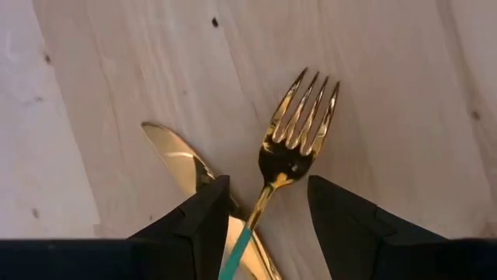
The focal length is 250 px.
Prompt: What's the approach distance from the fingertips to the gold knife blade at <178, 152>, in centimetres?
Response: approx. 1.9 centimetres

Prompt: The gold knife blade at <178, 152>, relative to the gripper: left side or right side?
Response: left

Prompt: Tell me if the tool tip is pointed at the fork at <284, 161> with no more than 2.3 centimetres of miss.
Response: yep

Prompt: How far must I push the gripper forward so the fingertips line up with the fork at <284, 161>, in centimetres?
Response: approx. 0.7 centimetres

